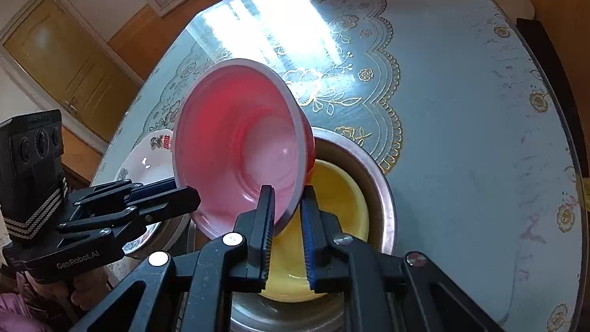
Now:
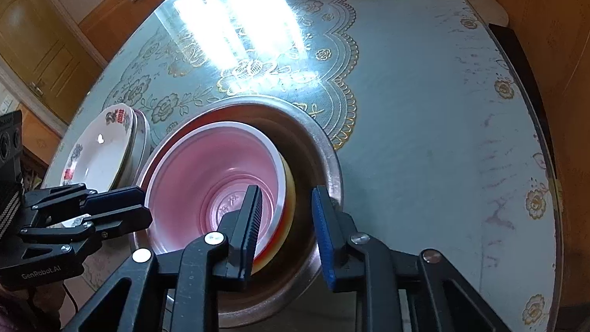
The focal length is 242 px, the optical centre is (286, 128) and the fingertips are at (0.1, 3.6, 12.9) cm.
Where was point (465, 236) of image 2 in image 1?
[502, 253]
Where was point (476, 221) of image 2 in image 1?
[512, 238]
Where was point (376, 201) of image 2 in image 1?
[427, 228]
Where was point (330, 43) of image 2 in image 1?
[371, 62]
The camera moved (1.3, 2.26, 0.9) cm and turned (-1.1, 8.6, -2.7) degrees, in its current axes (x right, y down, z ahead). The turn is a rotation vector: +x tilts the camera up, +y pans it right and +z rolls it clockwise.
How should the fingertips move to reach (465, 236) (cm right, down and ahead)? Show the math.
In image 1: (502, 253)
Lens distortion: too large to triangulate
Estimated depth ≈ 13.1 cm
Right of the camera ≈ 13.4 cm
Down from the camera ≈ 8.1 cm
From the fingertips = (right, down, depth) - fingertips = (13.4, 8.1, 13.1) - (0.1, 3.6, 12.9) = (13.3, 4.5, 0.2) cm
Between the fingers? no
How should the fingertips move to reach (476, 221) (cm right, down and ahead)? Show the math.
In image 1: (512, 238)
Lens distortion: too large to triangulate
Estimated depth ≈ 13.3 cm
Right of the camera ≈ 14.6 cm
Down from the camera ≈ 7.2 cm
From the fingertips = (right, down, depth) - fingertips = (14.6, 7.2, 13.3) - (0.1, 3.6, 12.9) = (14.5, 3.6, 0.4) cm
Between the fingers? no
